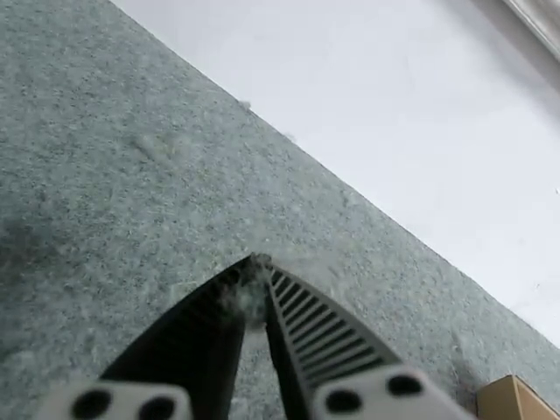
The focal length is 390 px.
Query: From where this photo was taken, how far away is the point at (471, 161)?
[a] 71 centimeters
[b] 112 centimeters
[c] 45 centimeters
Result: c
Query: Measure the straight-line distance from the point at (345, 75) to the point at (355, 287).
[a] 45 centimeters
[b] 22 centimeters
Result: b
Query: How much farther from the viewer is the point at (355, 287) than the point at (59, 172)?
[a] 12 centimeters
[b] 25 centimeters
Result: a
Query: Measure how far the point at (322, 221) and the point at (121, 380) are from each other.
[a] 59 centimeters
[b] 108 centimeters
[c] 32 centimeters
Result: c
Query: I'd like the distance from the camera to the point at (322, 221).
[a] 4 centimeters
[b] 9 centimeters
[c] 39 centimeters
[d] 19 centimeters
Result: c
